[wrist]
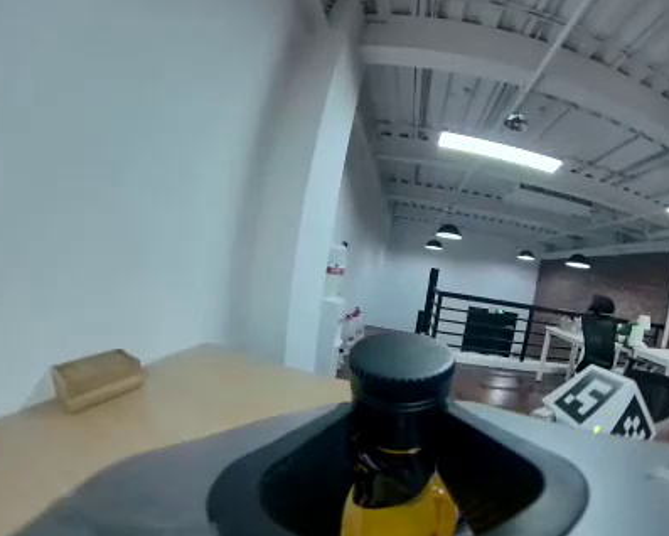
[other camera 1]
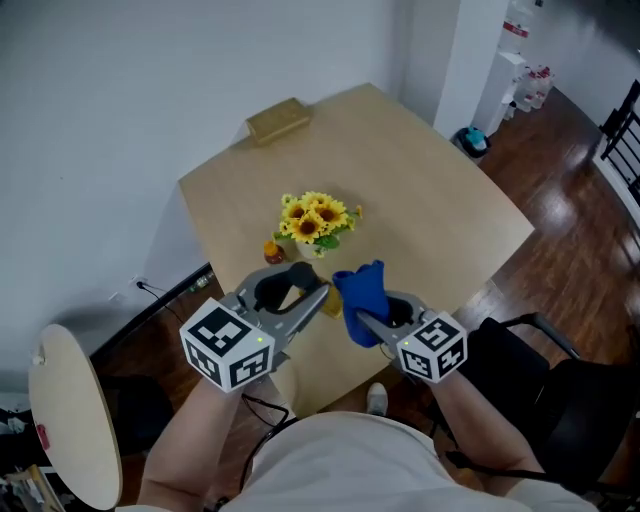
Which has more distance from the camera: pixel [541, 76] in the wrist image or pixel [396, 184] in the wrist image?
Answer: The more distant is pixel [396, 184] in the wrist image.
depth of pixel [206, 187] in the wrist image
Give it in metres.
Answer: The camera is 0.95 metres from pixel [206, 187] in the wrist image.
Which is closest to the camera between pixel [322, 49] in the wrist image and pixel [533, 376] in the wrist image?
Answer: Pixel [322, 49] in the wrist image is closer.
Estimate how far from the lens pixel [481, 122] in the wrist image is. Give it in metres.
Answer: It's roughly 2.27 metres from the lens.
